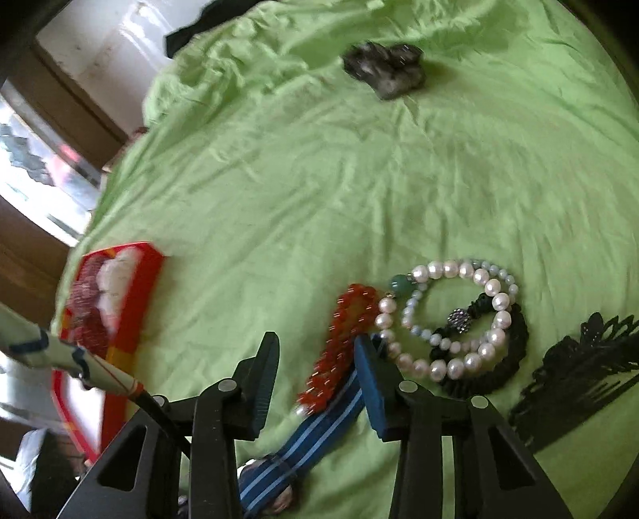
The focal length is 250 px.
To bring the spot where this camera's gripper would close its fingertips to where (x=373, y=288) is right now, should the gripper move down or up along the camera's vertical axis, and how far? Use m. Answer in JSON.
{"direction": "up", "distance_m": 0.029}

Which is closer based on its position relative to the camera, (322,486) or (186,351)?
(322,486)

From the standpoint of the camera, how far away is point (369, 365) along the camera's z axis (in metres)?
0.090

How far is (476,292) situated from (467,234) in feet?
0.120

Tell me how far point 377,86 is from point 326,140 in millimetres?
92

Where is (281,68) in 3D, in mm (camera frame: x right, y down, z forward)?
(-55, -337, 291)

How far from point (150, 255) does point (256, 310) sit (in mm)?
151

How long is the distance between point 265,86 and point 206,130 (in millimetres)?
129

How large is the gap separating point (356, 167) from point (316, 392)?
0.157 metres

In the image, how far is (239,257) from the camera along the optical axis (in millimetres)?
178

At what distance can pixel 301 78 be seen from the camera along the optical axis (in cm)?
26.5

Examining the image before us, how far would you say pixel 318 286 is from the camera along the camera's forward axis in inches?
5.67

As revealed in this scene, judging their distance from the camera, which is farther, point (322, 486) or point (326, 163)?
point (326, 163)

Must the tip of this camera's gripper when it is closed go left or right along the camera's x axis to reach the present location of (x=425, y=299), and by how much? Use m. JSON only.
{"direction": "right", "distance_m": 0.058}

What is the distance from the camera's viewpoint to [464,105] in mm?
164

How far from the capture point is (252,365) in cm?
9.0

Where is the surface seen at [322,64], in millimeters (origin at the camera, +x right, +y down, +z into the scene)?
(10, -320, 270)

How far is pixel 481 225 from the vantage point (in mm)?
123

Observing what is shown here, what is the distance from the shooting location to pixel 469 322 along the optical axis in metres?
0.105

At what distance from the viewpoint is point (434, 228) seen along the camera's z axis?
134 mm

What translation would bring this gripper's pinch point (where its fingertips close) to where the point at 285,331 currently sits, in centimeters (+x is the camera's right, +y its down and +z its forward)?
(-1.9, -0.4, 1.1)

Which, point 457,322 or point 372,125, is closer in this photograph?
point 457,322

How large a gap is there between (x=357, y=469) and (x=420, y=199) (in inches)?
6.45

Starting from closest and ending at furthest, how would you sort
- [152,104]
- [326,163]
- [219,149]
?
[326,163] → [219,149] → [152,104]

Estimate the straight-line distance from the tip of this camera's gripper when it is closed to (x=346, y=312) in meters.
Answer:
0.023

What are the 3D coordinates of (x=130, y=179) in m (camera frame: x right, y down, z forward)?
(-0.411, -0.212, 0.401)

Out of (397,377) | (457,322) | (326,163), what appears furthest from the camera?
(326,163)
